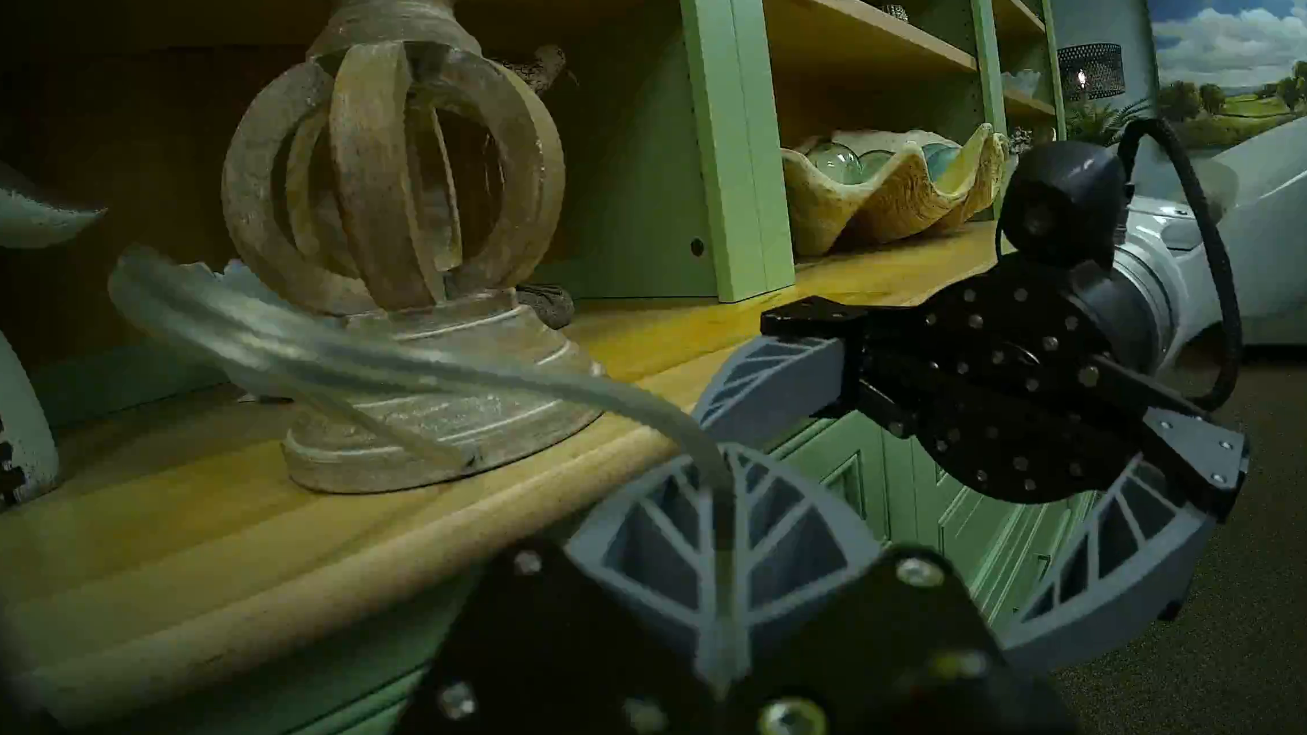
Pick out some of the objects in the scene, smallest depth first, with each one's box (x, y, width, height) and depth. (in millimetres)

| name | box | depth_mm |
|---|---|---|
| bird figurine | [504, 44, 62, 50] | 495 |
| giant clam shell bowl | [781, 124, 229, 133] | 735 |
| green potted plant | [1065, 96, 87, 51] | 2565 |
| black lamp shade | [1058, 43, 68, 58] | 2727 |

